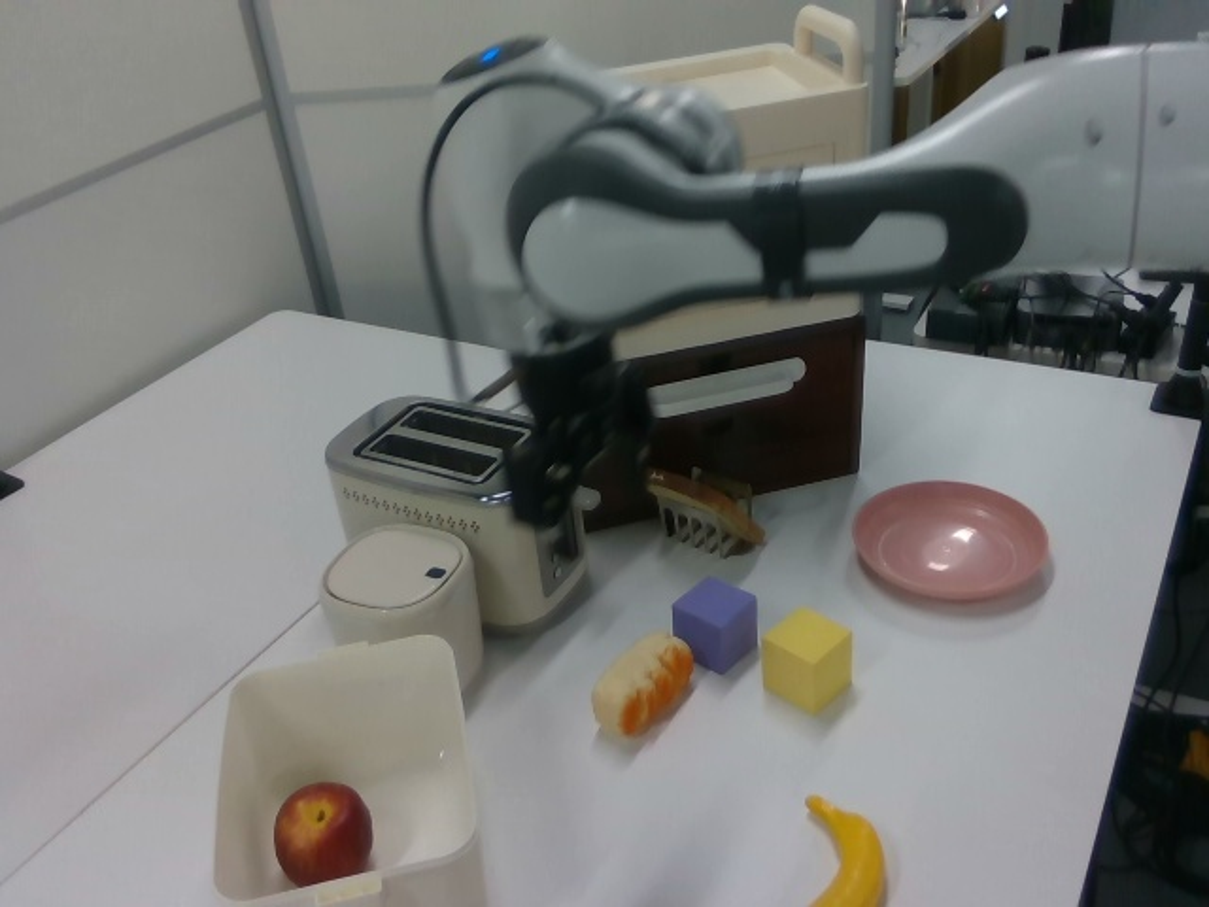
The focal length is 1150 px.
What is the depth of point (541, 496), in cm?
77.9
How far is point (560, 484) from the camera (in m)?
0.798
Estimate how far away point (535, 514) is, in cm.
77.9
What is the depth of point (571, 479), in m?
0.794
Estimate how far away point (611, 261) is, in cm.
57.8
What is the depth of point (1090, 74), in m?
0.545
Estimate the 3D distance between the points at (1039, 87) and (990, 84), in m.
0.028
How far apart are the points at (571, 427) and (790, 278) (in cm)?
25.8
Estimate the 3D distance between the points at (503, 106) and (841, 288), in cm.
22.4
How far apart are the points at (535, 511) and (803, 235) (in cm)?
30.1
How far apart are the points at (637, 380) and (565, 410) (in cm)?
9.3
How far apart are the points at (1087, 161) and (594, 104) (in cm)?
26.7
